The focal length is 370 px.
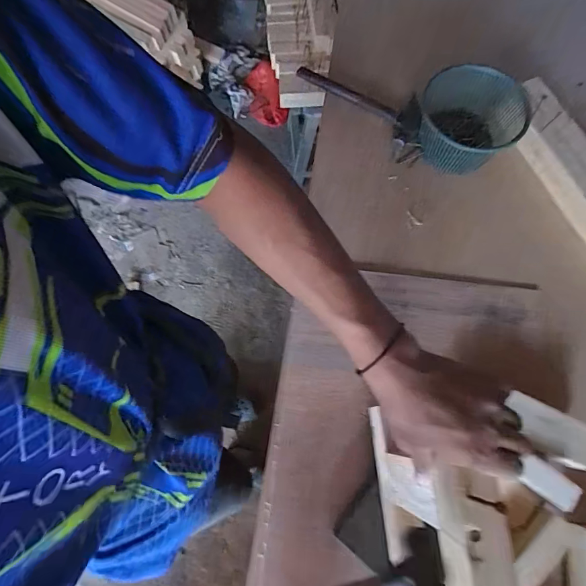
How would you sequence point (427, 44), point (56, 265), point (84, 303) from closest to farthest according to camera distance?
point (56, 265) → point (84, 303) → point (427, 44)

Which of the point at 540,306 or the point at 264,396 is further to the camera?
the point at 264,396

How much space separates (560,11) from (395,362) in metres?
1.334

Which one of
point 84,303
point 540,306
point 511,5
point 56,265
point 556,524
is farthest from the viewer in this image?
point 511,5

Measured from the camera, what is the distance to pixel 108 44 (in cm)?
22.0

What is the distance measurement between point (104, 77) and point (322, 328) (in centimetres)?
49.6

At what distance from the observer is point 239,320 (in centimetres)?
148.4

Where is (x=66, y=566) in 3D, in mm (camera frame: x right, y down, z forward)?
(-190, 230, 314)

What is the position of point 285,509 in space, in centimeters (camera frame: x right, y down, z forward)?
(-1.1, 33.0, 57.1)

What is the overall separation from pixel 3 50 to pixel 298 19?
131.8 centimetres

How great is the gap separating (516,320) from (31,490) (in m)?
0.698

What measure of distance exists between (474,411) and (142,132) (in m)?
0.325

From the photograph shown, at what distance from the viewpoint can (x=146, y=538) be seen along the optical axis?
1.464 feet

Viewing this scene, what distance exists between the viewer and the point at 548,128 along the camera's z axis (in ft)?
2.250

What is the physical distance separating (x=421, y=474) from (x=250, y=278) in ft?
4.062

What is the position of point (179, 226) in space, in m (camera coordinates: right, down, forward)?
(-0.494, -0.292, 1.630)

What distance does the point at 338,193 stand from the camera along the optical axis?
2.680ft

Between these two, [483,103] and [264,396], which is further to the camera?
[264,396]

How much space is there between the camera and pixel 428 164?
2.404 feet

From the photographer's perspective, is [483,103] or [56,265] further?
[483,103]

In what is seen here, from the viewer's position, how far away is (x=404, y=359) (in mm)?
310

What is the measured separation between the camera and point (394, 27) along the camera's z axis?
47.75 inches

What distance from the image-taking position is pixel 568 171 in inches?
26.51
